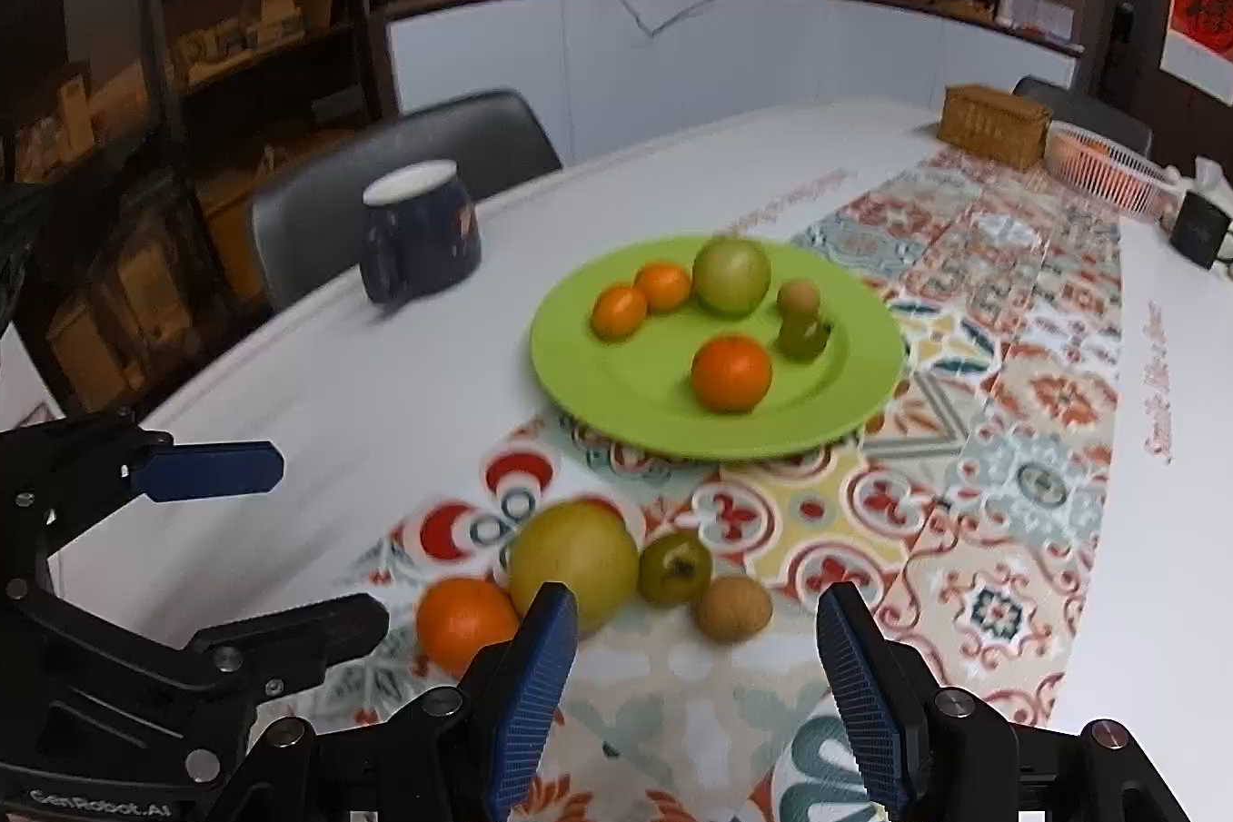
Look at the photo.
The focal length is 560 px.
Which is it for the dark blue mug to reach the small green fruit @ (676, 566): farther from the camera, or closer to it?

closer

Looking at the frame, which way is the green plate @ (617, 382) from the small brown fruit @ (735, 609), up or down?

up

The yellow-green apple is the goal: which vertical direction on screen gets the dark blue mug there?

down

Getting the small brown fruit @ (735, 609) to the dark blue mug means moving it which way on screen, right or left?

left

